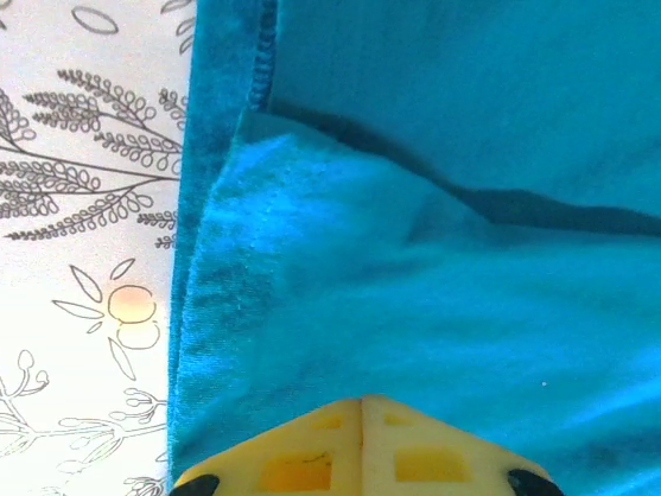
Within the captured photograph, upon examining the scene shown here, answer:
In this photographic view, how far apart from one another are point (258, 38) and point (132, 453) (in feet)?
0.359

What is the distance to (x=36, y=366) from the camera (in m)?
0.111

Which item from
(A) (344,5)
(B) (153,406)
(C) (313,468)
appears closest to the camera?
(C) (313,468)

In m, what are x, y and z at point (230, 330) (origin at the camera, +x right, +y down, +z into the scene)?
(-0.024, 0.020, 0.114)

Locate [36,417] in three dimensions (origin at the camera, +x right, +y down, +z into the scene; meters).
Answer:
(-0.071, 0.041, 0.115)

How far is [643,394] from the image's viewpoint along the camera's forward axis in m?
0.166

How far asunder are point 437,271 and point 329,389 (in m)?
0.045

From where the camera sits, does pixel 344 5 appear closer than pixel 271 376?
Yes

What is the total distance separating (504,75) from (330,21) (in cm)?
4.7

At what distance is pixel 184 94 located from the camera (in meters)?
0.102

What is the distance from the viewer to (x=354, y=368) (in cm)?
13.0

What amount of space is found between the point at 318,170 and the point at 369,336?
5.0 centimetres

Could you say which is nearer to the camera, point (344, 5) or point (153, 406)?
point (344, 5)

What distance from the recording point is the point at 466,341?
136mm

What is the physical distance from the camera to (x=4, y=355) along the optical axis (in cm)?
10.8

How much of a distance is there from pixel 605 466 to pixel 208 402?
15.5 centimetres

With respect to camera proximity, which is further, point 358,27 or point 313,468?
point 358,27

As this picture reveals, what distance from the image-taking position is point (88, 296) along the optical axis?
0.109m

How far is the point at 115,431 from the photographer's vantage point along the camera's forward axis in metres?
0.121

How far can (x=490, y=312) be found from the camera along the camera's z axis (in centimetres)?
13.3

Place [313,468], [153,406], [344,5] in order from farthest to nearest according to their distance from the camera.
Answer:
[153,406]
[344,5]
[313,468]

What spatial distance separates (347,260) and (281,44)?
5.2cm

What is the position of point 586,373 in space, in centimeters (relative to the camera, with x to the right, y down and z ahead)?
(8.8, 4.3, 15.3)
